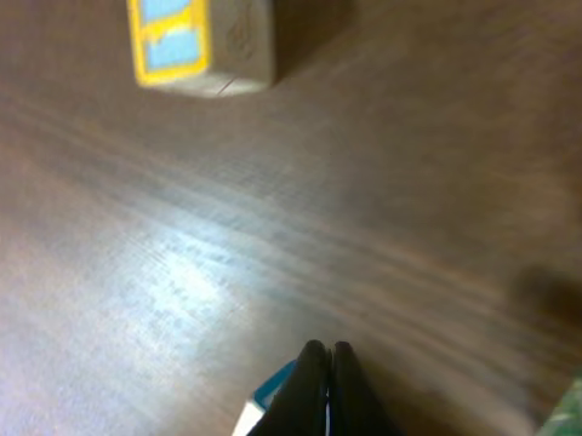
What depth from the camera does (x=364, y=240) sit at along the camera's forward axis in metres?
0.126

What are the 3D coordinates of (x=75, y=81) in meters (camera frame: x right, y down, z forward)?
(-0.102, -0.065, 0.196)

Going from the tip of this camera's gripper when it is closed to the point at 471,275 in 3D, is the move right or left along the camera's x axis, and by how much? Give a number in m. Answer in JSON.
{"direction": "right", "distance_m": 0.044}

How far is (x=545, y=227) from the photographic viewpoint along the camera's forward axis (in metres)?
0.097

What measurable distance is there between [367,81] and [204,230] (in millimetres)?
88

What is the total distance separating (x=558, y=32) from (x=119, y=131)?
170 millimetres

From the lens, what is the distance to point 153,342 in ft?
0.637

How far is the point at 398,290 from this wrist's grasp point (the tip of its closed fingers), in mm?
40

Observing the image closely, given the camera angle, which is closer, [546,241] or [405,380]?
[546,241]

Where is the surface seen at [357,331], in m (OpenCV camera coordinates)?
(0.023, 0.039, 0.133)

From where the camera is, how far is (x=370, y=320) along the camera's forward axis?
0.425 feet

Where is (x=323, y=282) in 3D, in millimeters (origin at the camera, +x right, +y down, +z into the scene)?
(12, 23, 137)

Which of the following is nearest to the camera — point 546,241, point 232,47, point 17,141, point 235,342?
point 546,241

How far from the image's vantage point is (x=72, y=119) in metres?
0.202

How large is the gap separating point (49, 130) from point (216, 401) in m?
0.161

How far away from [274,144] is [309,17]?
0.043 m

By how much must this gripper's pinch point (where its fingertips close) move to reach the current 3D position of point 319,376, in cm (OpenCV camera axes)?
(-0.3, -0.5, -2.0)

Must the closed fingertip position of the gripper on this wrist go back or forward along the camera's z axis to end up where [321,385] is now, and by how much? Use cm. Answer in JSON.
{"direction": "back", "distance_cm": 2.3}

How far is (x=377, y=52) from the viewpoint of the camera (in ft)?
0.377

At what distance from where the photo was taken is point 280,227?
5.66 inches

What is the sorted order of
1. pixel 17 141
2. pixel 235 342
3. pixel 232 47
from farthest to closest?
pixel 17 141 > pixel 235 342 > pixel 232 47

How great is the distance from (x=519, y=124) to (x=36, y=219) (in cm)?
24.6

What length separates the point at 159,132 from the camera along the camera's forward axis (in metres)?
0.170

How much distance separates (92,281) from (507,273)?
0.197m

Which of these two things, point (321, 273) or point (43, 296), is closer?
point (321, 273)

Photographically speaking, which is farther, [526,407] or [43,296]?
[43,296]

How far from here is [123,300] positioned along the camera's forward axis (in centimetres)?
20.2
